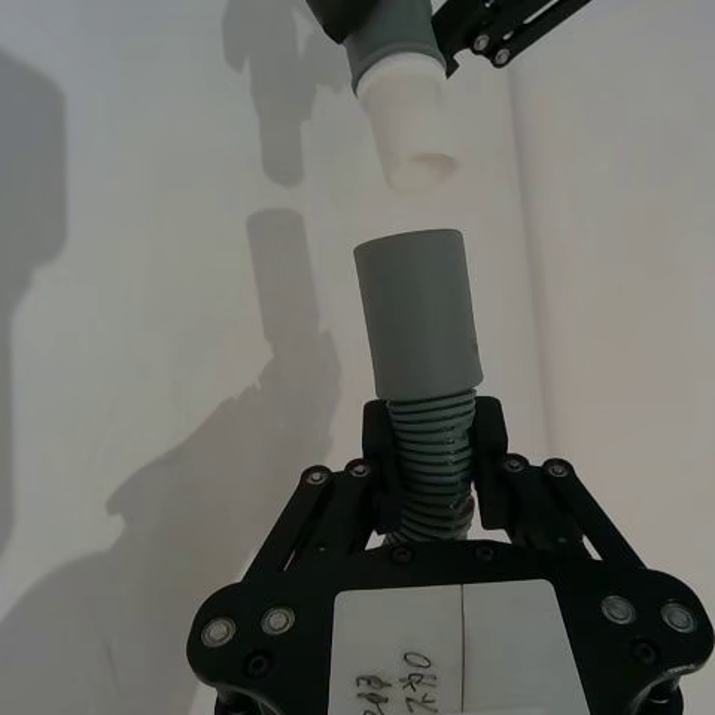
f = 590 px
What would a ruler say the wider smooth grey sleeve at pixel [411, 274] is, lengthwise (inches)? It measures roughly 1.7 inches.
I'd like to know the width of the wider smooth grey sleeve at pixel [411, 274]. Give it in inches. Maybe 1.2 inches.
